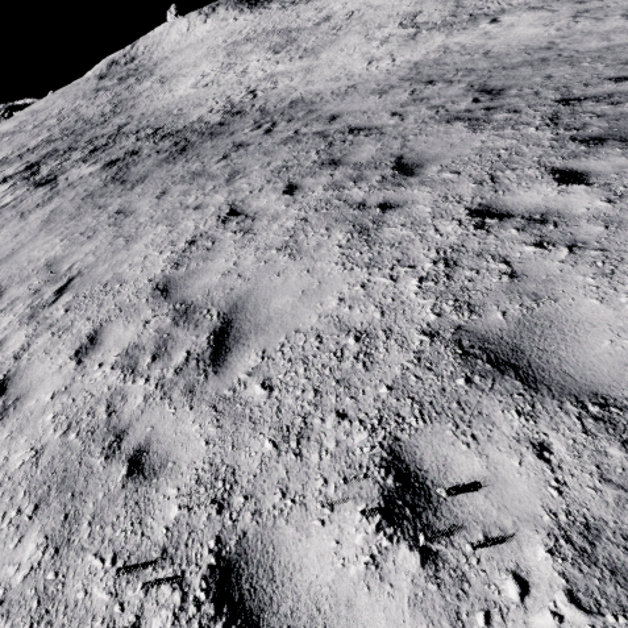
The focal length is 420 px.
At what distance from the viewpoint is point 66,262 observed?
305 inches

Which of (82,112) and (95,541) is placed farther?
(82,112)

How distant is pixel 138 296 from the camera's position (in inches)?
218

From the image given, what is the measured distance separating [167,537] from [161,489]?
1.27 ft

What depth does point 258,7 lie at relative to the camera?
57660mm

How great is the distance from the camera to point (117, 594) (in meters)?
2.49

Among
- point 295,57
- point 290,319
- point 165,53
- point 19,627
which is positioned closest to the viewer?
point 19,627

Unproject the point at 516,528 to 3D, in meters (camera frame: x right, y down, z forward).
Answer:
(0.96, 1.01, 2.15)

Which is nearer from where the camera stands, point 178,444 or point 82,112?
point 178,444

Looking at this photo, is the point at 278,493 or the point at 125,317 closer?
the point at 278,493

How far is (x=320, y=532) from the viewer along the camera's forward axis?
241 cm

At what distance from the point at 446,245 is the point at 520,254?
708 mm

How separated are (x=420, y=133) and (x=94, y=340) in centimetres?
650

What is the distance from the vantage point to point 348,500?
250 centimetres

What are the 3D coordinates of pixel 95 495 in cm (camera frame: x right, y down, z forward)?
(-162, 133, 311)

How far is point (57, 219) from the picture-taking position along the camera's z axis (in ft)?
36.0

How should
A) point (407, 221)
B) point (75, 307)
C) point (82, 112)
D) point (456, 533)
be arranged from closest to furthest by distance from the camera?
point (456, 533)
point (407, 221)
point (75, 307)
point (82, 112)

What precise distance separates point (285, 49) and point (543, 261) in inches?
1326

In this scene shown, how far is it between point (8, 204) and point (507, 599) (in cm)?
1883

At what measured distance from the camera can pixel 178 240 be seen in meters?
6.81

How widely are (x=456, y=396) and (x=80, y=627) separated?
8.42 ft

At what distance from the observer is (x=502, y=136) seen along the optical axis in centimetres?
638

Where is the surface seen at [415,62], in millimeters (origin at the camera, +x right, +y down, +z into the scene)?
(3753, -9403, 15338)
